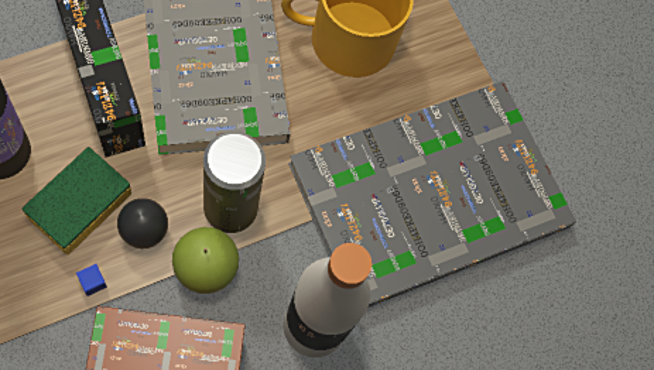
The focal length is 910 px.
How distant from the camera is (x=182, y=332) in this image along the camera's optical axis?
781 millimetres

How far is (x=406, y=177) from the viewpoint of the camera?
0.907 metres

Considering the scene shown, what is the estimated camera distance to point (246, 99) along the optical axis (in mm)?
909

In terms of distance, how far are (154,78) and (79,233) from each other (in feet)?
0.574

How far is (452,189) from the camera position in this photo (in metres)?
0.908

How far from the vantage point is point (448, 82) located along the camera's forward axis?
972 mm

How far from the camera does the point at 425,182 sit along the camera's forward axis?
0.907 metres

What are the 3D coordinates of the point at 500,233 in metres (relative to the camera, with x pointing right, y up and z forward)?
(0.170, -0.048, 0.899)

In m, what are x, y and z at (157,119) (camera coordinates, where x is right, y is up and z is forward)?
(-0.166, 0.064, 0.890)

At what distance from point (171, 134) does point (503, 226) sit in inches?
13.27

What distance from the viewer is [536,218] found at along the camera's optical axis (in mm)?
909

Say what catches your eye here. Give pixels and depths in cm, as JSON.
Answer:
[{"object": "box", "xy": [95, 51], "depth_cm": 84.3}, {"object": "book", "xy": [213, 58], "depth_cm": 92.0}, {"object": "ball", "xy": [143, 223], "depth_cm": 83.0}, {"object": "mug", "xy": [359, 7], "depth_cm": 98.5}]

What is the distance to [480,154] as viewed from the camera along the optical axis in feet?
3.036

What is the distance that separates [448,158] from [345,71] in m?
0.141
